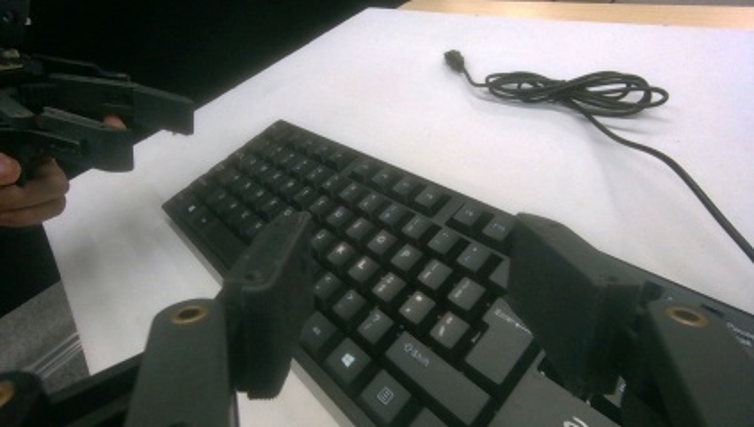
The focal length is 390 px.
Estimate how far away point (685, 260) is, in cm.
18.4
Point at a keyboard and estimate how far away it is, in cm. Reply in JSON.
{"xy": [420, 353], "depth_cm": 16.6}
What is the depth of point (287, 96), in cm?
43.5
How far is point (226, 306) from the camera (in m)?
0.067
